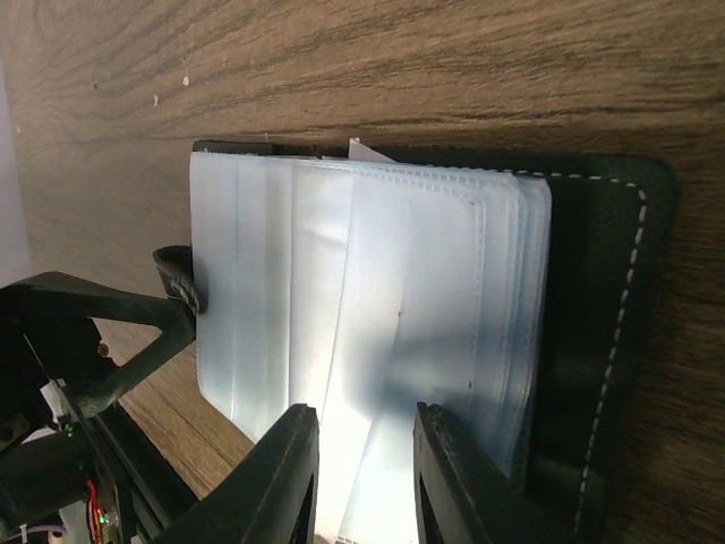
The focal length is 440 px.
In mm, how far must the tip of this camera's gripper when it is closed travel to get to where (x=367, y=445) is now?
11

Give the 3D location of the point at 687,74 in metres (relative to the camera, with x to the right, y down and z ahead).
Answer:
(0.045, -0.027, 0.061)

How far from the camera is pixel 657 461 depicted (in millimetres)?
70

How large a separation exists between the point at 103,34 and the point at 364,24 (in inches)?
7.99

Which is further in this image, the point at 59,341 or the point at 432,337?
the point at 59,341

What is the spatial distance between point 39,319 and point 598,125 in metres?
0.210

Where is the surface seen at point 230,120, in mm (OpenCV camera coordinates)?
(-44, -52, 151)

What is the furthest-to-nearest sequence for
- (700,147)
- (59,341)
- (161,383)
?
(161,383) → (59,341) → (700,147)

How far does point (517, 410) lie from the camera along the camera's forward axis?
0.074m

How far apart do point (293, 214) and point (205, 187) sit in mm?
51

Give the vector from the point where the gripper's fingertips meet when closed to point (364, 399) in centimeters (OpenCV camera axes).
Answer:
(-0.1, -0.5, 0.8)

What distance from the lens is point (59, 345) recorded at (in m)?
0.185

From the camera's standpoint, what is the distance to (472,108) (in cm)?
8.5

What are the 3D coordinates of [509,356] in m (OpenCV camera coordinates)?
(0.025, 0.014, 0.073)

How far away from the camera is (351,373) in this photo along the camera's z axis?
0.105 metres

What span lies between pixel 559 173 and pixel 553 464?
0.050 m

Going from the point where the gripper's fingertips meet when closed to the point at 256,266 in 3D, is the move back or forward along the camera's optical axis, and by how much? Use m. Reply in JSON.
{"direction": "forward", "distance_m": 0.039}

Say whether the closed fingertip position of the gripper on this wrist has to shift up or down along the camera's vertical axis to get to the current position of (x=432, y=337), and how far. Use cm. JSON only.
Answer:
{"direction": "up", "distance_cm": 2.2}

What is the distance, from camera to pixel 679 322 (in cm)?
6.5

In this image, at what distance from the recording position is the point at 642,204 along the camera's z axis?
6.3 cm

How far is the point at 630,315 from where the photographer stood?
0.217 feet

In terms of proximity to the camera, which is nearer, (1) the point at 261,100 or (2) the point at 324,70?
(2) the point at 324,70

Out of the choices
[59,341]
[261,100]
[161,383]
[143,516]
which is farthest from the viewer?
[143,516]

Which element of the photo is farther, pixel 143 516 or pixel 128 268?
pixel 143 516

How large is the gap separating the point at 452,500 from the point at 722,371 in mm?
43

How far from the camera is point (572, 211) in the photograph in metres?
0.068

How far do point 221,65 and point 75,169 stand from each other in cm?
22.9
